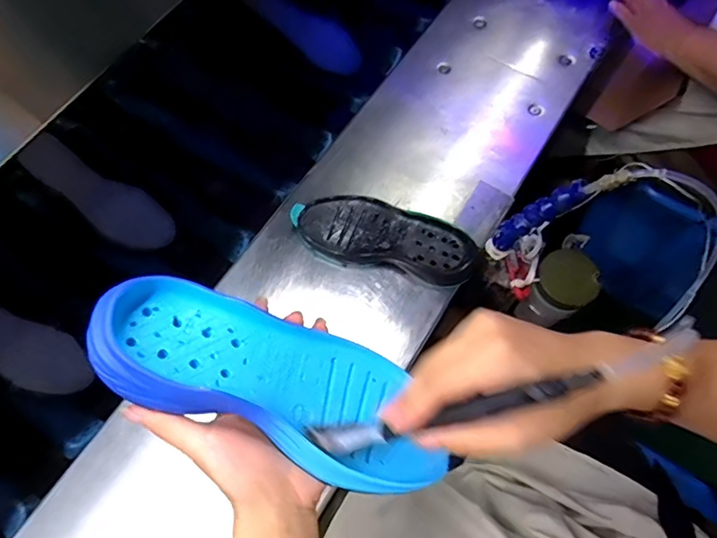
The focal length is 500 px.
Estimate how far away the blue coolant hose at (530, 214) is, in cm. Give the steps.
Endpoints: (486, 252), (584, 182)
Physical span ~ 13.0 cm
Span in the image = sqrt((584 - 486)**2 + (252 - 182)**2) = 120 px
Depth = focal length * physical span / span in the image = 500 * 13.0 / 120 = 54.2 cm
